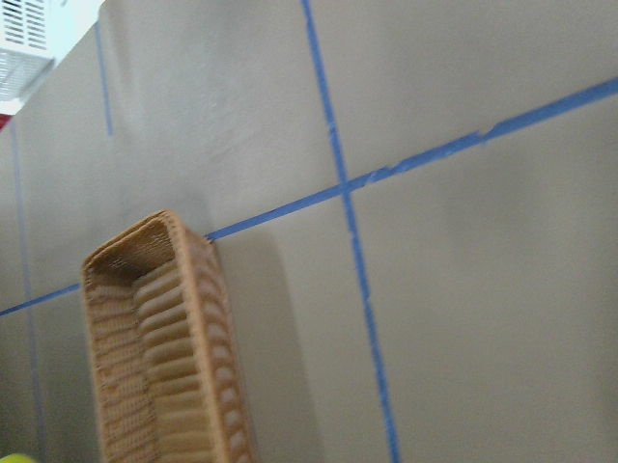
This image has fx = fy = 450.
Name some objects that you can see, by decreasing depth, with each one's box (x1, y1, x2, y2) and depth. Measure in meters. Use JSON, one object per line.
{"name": "white plastic crate", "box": [0, 0, 53, 115], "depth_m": 1.043}
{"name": "tan wicker basket", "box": [83, 211, 255, 463], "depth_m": 0.614}

